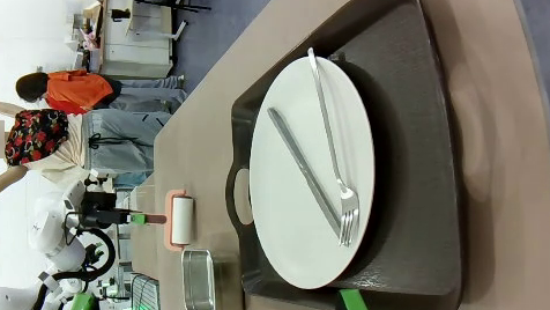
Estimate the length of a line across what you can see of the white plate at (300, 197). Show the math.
Physical size: about 23.3 cm
Edges: (312, 75), (312, 288)
Size in the image = 288 - 75 = 213 px
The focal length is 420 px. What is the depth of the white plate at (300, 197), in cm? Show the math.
Depth = focal length * physical size / size in the image = 420 * 23.3 / 213 = 45.9 cm
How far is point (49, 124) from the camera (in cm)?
181.0
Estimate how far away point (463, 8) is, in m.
0.27
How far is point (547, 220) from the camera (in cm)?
21.5
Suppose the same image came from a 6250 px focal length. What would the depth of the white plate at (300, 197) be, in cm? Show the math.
Depth = focal length * physical size / size in the image = 6250 * 23.3 / 213 = 683.7 cm
